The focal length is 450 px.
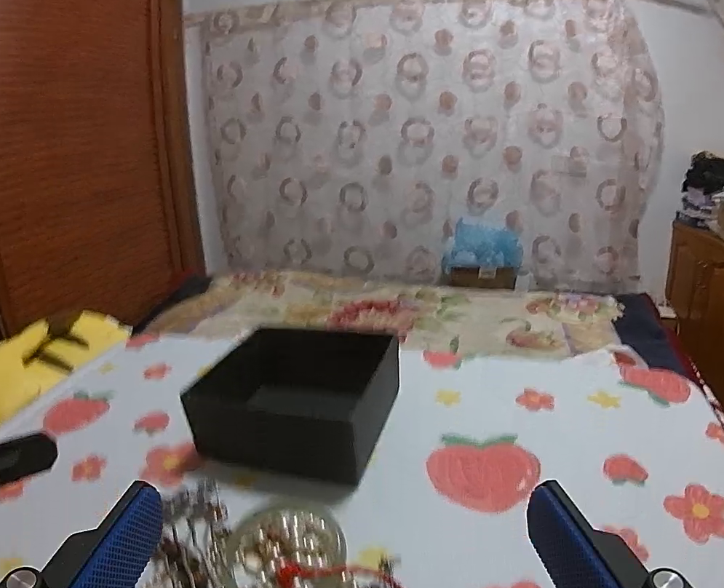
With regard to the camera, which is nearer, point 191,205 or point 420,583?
point 420,583

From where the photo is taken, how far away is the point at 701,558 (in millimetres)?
174

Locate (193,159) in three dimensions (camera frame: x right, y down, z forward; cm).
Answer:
(-90.4, -75.9, 225.8)

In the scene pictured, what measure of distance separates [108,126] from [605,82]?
2031mm

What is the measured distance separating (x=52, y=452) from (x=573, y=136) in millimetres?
2212

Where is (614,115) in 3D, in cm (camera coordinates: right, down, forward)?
(117.9, -88.6, 175.8)

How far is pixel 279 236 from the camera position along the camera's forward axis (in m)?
2.377

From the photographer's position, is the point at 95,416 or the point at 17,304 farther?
the point at 17,304

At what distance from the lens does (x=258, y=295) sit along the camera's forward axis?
1437 mm

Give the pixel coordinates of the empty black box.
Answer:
(291, 410)

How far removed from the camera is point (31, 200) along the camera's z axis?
0.829m

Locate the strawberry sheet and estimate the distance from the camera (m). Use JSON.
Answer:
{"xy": [567, 425], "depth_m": 0.317}

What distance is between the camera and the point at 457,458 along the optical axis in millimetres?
293

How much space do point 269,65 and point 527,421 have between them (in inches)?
89.40

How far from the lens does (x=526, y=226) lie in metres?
2.067

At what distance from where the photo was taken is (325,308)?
4.652 feet

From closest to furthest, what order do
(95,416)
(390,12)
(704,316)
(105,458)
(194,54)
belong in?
(105,458) → (95,416) → (704,316) → (390,12) → (194,54)

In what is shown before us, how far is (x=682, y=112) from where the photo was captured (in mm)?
1654

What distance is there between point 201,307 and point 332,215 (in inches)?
44.71
